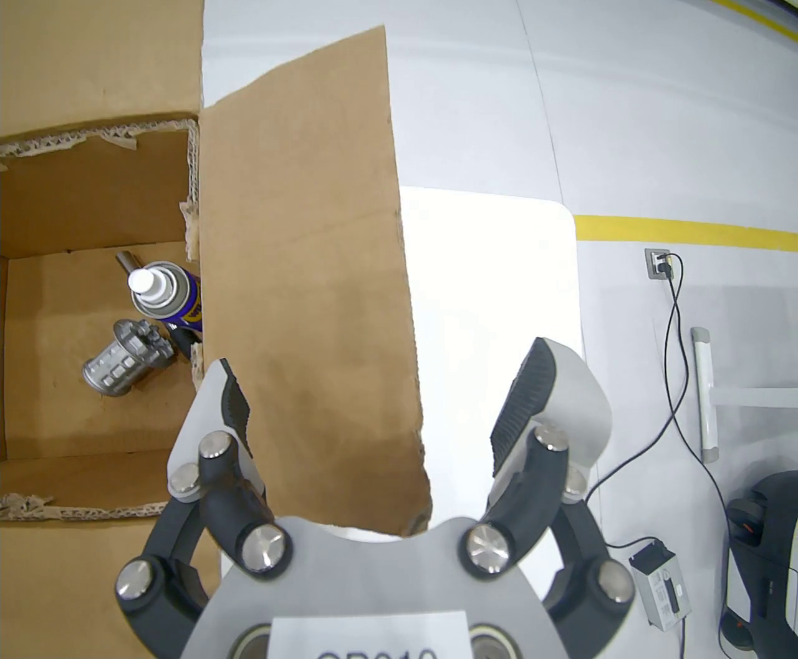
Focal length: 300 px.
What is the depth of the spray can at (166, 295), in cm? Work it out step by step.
Physical size ≈ 4.1 cm
Edges: (160, 320), (175, 264)
Size in pixels = √((175 − 160)² + (320 − 264)²) = 58 px
Depth = focal length × physical size ÷ size in pixels = 300 × 4.1 ÷ 58 = 21.2 cm
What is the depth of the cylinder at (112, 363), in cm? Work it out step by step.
Physical size ≈ 7.7 cm
Edges: (86, 381), (158, 332)
Size in pixels = √((158 − 86)² + (381 − 332)²) = 87 px
Depth = focal length × physical size ÷ size in pixels = 300 × 7.7 ÷ 87 = 26.6 cm
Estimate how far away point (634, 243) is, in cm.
102.9
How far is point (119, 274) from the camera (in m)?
0.30
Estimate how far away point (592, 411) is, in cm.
7.9
